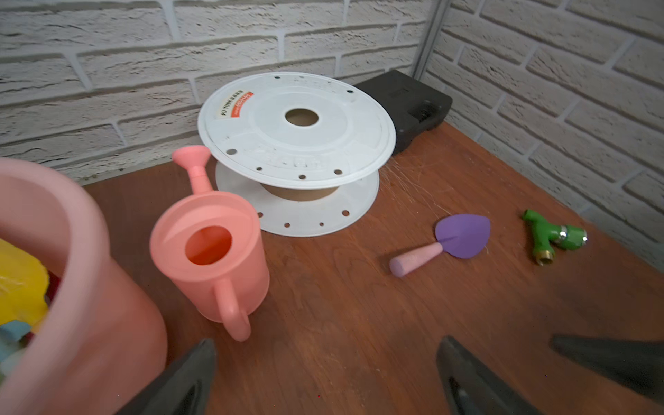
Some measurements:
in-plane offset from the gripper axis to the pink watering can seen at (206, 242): 4.6 in left, then 1.4 in down
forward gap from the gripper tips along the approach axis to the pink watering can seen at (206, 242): 5.0 in
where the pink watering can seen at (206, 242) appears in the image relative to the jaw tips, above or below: above
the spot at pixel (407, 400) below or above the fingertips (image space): below
